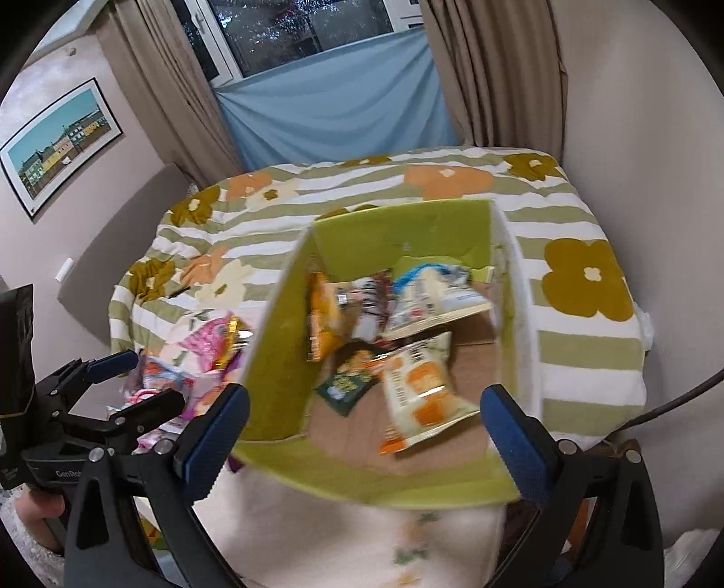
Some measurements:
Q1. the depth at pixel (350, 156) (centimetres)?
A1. 124.1 centimetres

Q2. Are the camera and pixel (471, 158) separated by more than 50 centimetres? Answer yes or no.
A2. Yes

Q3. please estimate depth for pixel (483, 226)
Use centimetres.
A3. 28.6 centimetres

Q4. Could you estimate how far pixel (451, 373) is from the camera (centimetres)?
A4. 27.2 centimetres

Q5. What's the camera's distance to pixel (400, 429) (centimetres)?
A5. 22.4 centimetres

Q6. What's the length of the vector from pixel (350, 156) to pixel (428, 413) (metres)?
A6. 1.335 metres

